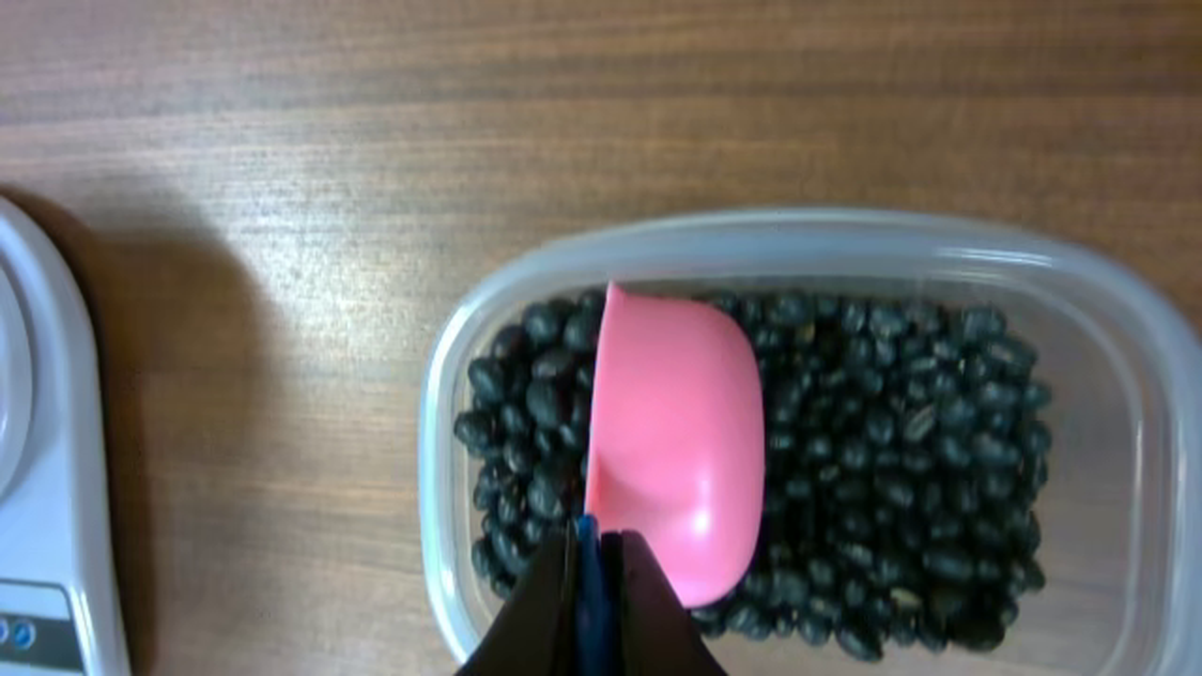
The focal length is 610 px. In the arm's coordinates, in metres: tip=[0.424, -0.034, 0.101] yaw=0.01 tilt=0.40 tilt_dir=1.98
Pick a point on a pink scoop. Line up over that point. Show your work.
Pink scoop: pixel (673, 485)
Spot straight below the gripper: (615, 507)
Error right in the image ≈ 0.011 m
Error up in the image ≈ 0.004 m
Image right, in the arm's axes = (cos(yaw), sin(yaw)) = (cos(0.01), sin(0.01)) = (1.000, 0.010)
Image up, in the arm's axes = (-sin(yaw), cos(yaw)) = (-0.010, 1.000)
Move = error right · image right + error up · image up = 0.011 · (1.000, 0.010) + 0.004 · (-0.010, 1.000) = (0.011, 0.004) m
New position = tip + move = (0.424, -0.034) + (0.011, 0.004) = (0.435, -0.030) m
Length of the move = √(0.011² + 0.004²) = 0.012 m
Lined up before the move (within 0.02 m)? 0.012 < 0.02, so yes
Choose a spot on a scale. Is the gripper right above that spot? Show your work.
Scale: pixel (61, 611)
Spot straight below the gripper: (615, 507)
Error right in the image ≈ -0.231 m
Error up in the image ≈ -0.084 m
Image right, in the arm's axes = (cos(yaw), sin(yaw)) = (cos(0.01), sin(0.01)) = (1.000, 0.010)
Image up, in the arm's axes = (-sin(yaw), cos(yaw)) = (-0.010, 1.000)
Move = error right · image right + error up · image up = -0.231 · (1.000, 0.010) + (-0.084) · (-0.010, 1.000) = (-0.230, -0.086) m
New position = tip + move = (0.424, -0.034) + (-0.230, -0.086) = (0.194, -0.120) m
Length of the move = √((-0.230)² + (-0.086)²) = 0.246 m
Lined up (within 0.02 m)? 0.246 ≥ 0.02, so no
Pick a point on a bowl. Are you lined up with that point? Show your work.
Bowl: pixel (1112, 618)
Spot straight below the gripper: (615, 507)
Error right in the image ≈ 0.141 m
Error up in the image ≈ -0.054 m
Image right, in the arm's axes = (cos(yaw), sin(yaw)) = (cos(0.01), sin(0.01)) = (1.000, 0.010)
Image up, in the arm's axes = (-sin(yaw), cos(yaw)) = (-0.010, 1.000)
Move = error right · image right + error up · image up = 0.141 · (1.000, 0.010) + (-0.054) · (-0.010, 1.000) = (0.142, -0.053) m
New position = tip + move = (0.424, -0.034) + (0.142, -0.053) = (0.566, -0.087) m
Length of the move = √(0.142² + (-0.053)²) = 0.152 m
Lined up (within 0.02 m)? 0.152 ≥ 0.02, so no
